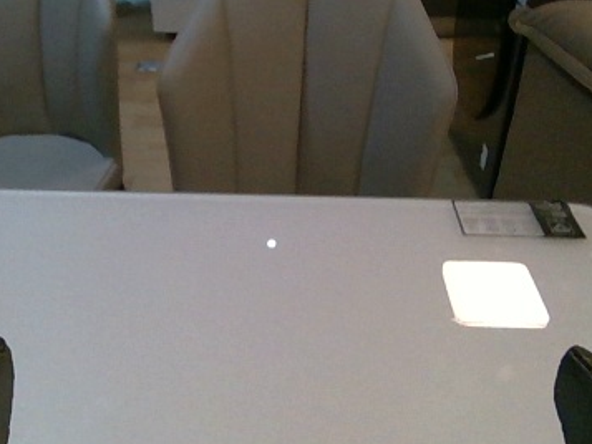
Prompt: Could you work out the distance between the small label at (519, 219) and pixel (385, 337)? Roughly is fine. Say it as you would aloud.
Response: Twenty-nine centimetres

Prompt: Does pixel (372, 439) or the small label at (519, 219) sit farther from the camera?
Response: The small label at (519, 219)

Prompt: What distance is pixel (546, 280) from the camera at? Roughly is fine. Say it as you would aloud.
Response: Seventy-two centimetres

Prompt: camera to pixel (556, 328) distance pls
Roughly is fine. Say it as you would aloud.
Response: Sixty-five centimetres

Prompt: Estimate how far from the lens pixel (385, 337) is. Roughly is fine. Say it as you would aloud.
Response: Sixty-three centimetres

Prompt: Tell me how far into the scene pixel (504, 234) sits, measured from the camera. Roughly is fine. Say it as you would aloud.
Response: Seventy-nine centimetres

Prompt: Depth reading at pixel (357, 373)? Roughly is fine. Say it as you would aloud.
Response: Fifty-nine centimetres

